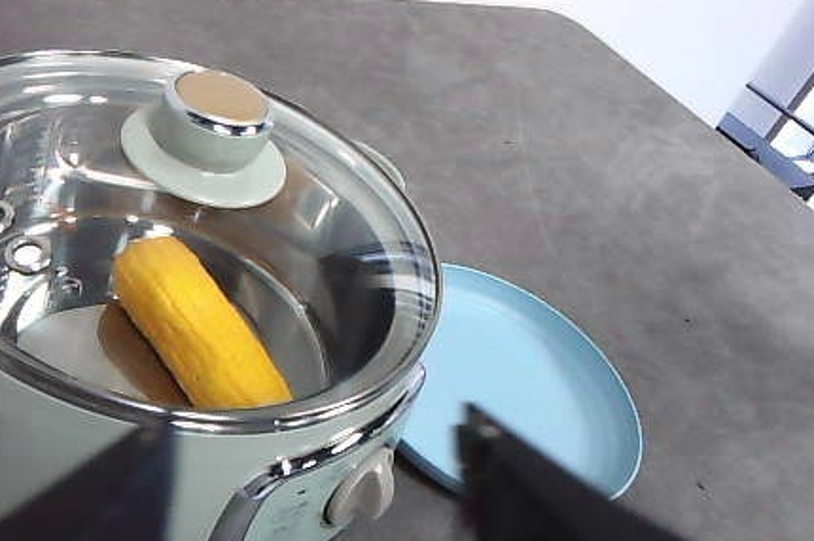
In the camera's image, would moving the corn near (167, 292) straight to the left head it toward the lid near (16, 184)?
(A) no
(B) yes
(B) yes
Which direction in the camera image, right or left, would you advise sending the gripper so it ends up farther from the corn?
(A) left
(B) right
(B) right
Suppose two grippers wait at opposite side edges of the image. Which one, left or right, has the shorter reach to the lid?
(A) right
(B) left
(B) left
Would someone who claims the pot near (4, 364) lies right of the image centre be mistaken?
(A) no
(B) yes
(B) yes
